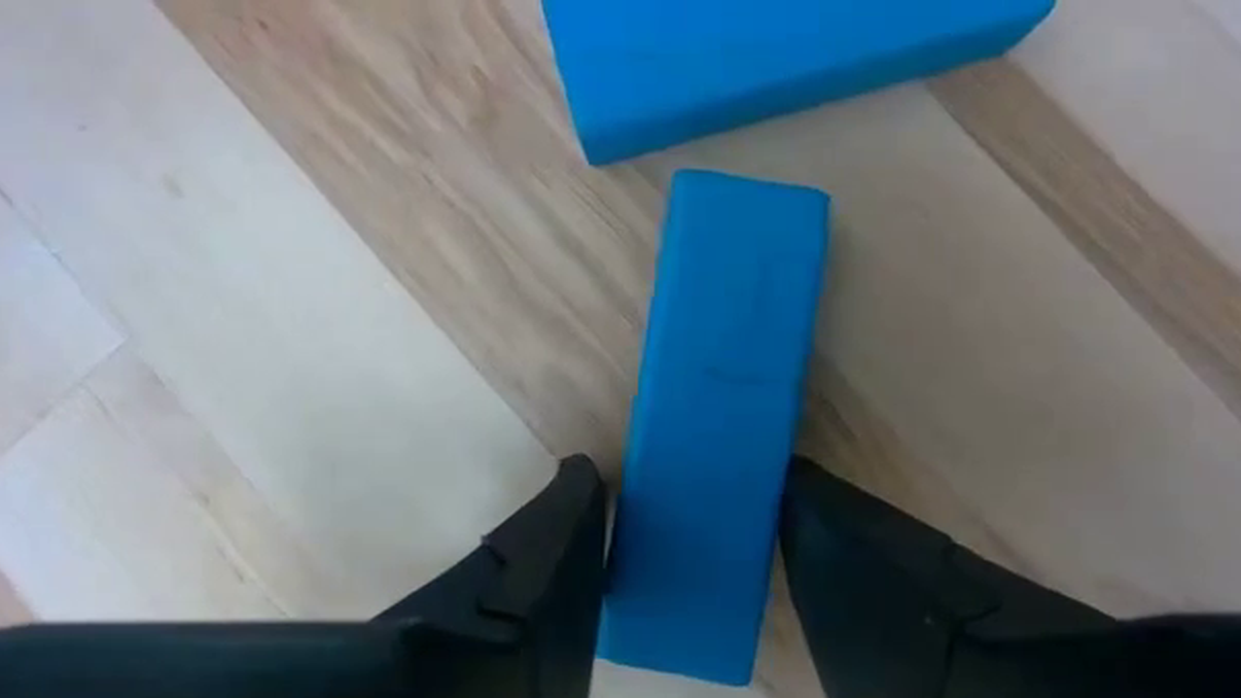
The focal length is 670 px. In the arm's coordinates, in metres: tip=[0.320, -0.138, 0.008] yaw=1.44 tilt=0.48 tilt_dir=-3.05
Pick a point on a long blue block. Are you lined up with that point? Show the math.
Long blue block: at (715, 412)
Spot straight below the gripper: (689, 493)
Error right in the picture ≈ 0.004 m
Error up in the picture ≈ 0.013 m
Picture right, in the arm's axes = (cos(yaw), sin(yaw)) = (cos(1.44), sin(1.44)) = (0.130, 0.991)
Picture up, in the arm's axes = (-sin(yaw), cos(yaw)) = (-0.991, 0.130)
Move = error right * picture right + error up * picture up = 0.004 * (0.130, 0.991) + 0.013 * (-0.991, 0.130) = (-0.012, 0.006) m
New position = tip + move = (0.320, -0.138) + (-0.012, 0.006) = (0.308, -0.132) m
Length of the move = sqrt((-0.012)^2 + 0.006^2) = 0.013 m
Lined up (within 0.02 m)? 0.013 < 0.02, so yes
